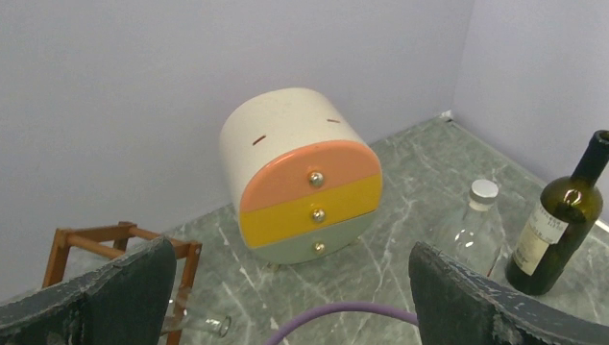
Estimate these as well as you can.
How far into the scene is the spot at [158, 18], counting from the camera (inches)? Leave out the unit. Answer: 23.6
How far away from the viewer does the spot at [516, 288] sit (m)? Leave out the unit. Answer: 0.659
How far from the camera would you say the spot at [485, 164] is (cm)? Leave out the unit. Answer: 89.1
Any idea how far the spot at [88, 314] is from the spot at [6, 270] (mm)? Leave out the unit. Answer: 766
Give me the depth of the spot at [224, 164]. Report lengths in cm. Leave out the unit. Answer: 66.9
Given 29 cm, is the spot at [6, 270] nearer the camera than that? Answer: No.
